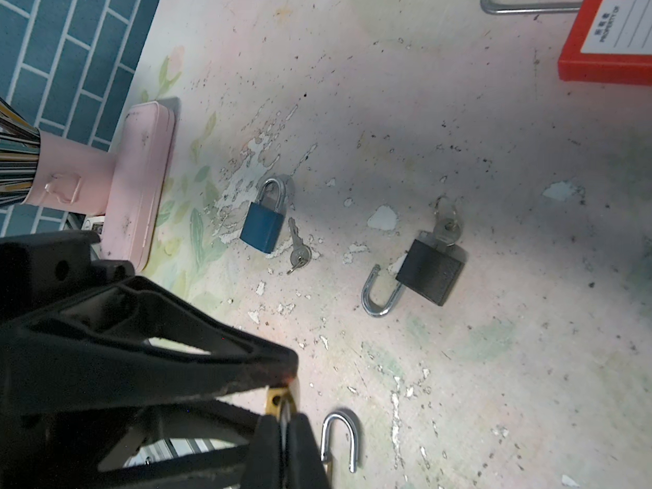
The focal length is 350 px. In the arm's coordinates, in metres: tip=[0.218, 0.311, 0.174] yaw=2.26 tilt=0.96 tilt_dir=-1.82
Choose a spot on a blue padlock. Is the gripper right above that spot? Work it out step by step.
Blue padlock: pixel (262, 220)
Going straight down, the gripper lands at: (448, 373)
Error right in the image ≈ -0.137 m
Error up in the image ≈ 0.113 m
Image right, in the arm's axes = (cos(yaw), sin(yaw)) = (cos(2.26), sin(2.26)) = (-0.636, 0.772)
Image up, in the arm's axes = (-sin(yaw), cos(yaw)) = (-0.772, -0.636)
Move = error right · image right + error up · image up = -0.137 · (-0.636, 0.772) + 0.113 · (-0.772, -0.636) = (0.000, -0.178) m
Target = tip + move = (0.218, 0.311) + (0.000, -0.178) = (0.218, 0.133) m
Distance to move = √(0.000² + (-0.178)²) = 0.178 m
Lined up (within 0.02 m)? 0.178 ≥ 0.02, so no
